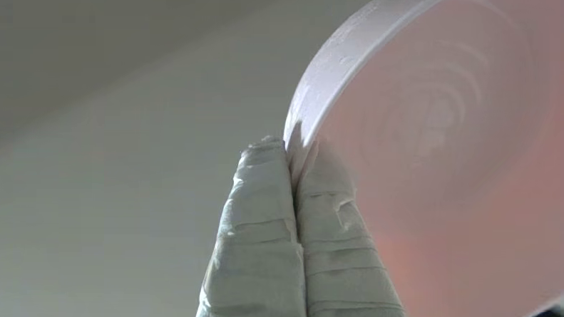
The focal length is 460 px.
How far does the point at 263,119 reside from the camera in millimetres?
532

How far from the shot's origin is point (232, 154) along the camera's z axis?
53.0 centimetres

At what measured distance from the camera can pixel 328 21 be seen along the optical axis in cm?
53.2

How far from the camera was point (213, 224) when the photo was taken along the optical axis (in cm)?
53.5

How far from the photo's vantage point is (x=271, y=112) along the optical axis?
533mm

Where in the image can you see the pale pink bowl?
(497,137)
